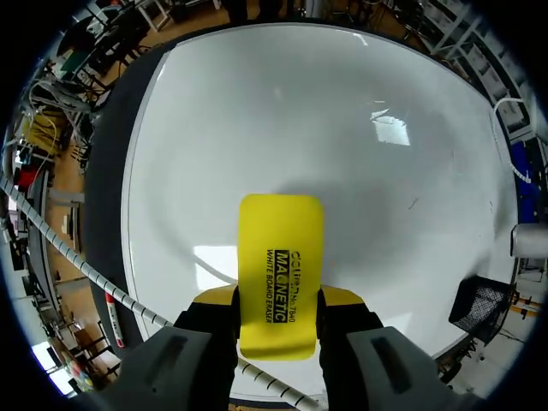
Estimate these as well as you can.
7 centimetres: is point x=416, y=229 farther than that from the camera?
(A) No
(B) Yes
(B) Yes
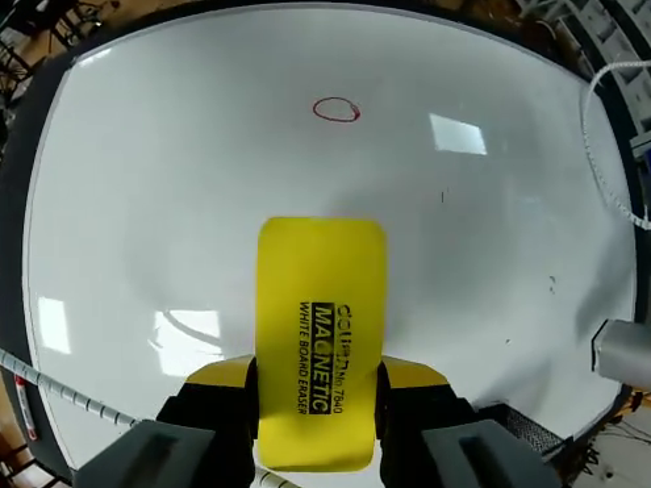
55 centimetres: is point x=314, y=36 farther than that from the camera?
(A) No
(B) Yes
(A) No
